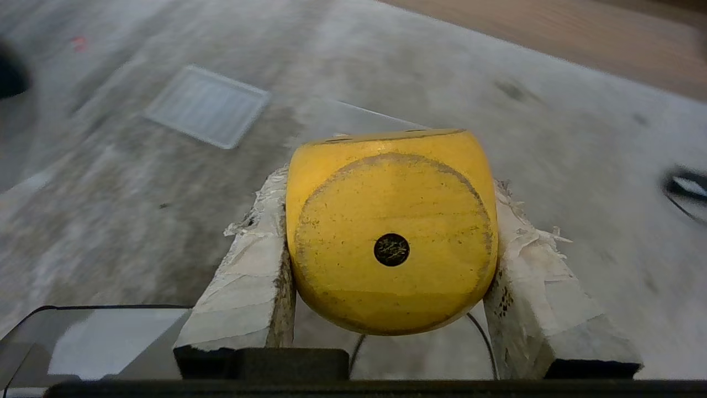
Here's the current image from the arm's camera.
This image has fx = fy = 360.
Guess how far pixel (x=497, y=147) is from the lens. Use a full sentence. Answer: The range from the camera to pixel (x=497, y=147) is 78.9cm.
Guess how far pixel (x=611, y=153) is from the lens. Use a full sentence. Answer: The range from the camera to pixel (x=611, y=153) is 76.7cm.
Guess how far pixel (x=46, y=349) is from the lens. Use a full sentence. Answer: The range from the camera to pixel (x=46, y=349) is 42.9cm.
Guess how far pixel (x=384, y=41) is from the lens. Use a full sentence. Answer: The range from the camera to pixel (x=384, y=41) is 94.6cm.
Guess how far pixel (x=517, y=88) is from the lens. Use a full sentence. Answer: The range from the camera to pixel (x=517, y=88) is 85.4cm.
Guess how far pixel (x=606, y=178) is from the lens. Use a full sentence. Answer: The range from the camera to pixel (x=606, y=178) is 74.4cm.
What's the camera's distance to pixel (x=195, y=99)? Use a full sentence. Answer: The z-distance from the camera to pixel (x=195, y=99) is 90.4cm.
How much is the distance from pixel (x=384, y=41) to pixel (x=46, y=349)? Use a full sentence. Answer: The segment joining pixel (x=384, y=41) and pixel (x=46, y=349) has a length of 91.8cm.
